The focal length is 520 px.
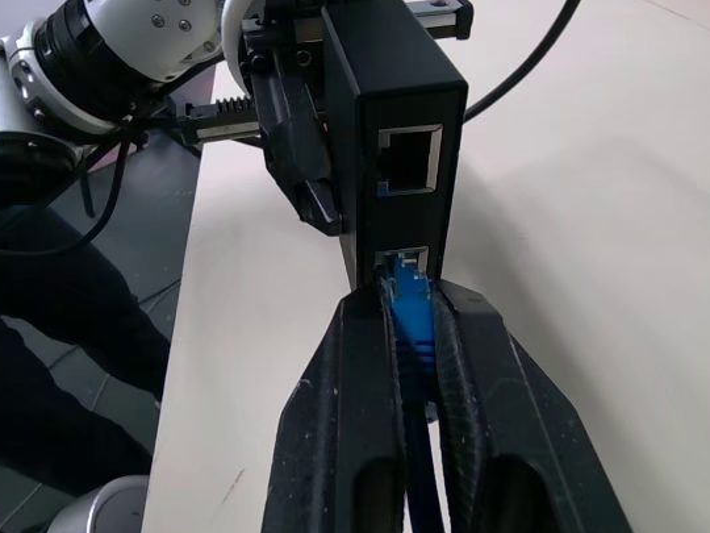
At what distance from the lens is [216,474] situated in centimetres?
24.0

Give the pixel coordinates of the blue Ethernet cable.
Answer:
(409, 311)

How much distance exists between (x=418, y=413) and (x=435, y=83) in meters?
0.05

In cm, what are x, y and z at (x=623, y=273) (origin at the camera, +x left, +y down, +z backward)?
(-12.2, 0.3, -23.5)

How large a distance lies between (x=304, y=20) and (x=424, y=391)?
0.385ft

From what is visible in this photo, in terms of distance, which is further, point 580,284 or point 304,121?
point 580,284

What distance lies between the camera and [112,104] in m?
0.25

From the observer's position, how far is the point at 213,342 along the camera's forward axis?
29.8cm

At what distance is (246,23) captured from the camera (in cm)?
15.9

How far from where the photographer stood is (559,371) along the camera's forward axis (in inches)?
8.46

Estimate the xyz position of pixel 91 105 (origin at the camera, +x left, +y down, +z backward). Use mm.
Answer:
(127, -77, -246)

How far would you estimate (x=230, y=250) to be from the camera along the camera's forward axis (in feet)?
1.16

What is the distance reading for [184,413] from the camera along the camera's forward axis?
269 millimetres

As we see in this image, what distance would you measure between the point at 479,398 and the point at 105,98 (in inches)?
9.66

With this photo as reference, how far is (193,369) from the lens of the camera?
0.29 m

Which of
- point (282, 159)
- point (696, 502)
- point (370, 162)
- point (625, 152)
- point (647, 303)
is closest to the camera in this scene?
point (370, 162)

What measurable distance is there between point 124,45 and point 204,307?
157 millimetres

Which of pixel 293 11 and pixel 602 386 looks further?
pixel 602 386
